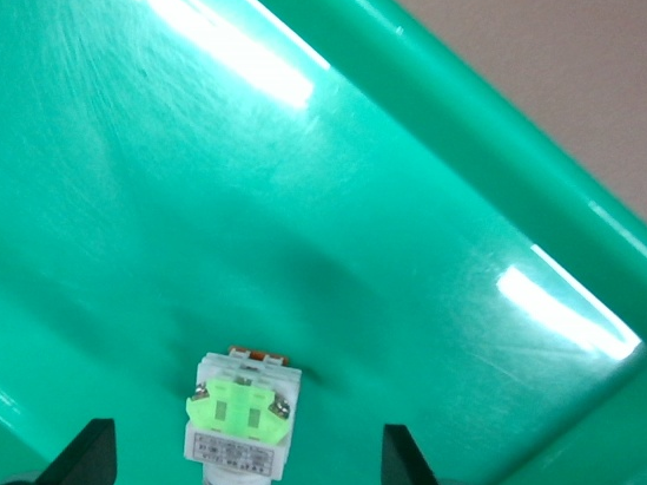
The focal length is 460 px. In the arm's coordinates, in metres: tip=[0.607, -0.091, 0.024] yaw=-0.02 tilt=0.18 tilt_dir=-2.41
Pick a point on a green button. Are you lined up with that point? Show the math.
Green button: pixel (237, 428)
Where the gripper would land: (249, 450)
Offset right in the image ≈ -0.003 m
Offset up in the image ≈ 0.010 m
Image right, in the arm's axes = (cos(yaw), sin(yaw)) = (cos(-0.02), sin(-0.02)) = (1.000, -0.020)
Image up, in the arm's axes = (-sin(yaw), cos(yaw)) = (0.020, 1.000)
Move = offset right * image right + offset up * image up = -0.003 * (1.000, -0.020) + 0.010 * (0.020, 1.000) = (-0.003, 0.010) m
Target = tip + move = (0.607, -0.091) + (-0.003, 0.010) = (0.604, -0.081) m
Distance to move = sqrt((-0.003)^2 + 0.010^2) = 0.010 m
Lined up (within 0.02 m)? 0.010 < 0.02, so yes
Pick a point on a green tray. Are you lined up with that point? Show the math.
Green tray: pixel (450, 179)
Where the gripper would land: (249, 450)
Offset right in the image ≈ 0.069 m
Offset up in the image ≈ 0.094 m
Image right, in the arm's axes = (cos(yaw), sin(yaw)) = (cos(-0.02), sin(-0.02)) = (1.000, -0.020)
Image up, in the arm's axes = (-sin(yaw), cos(yaw)) = (0.020, 1.000)
Move = offset right * image right + offset up * image up = 0.069 * (1.000, -0.020) + 0.094 * (0.020, 1.000) = (0.071, 0.093) m
Target = tip + move = (0.607, -0.091) + (0.071, 0.093) = (0.678, 0.002) m
Distance to move = sqrt(0.071^2 + 0.093^2) = 0.117 m
Lined up (within 0.02 m)? 0.117 >= 0.02, so no
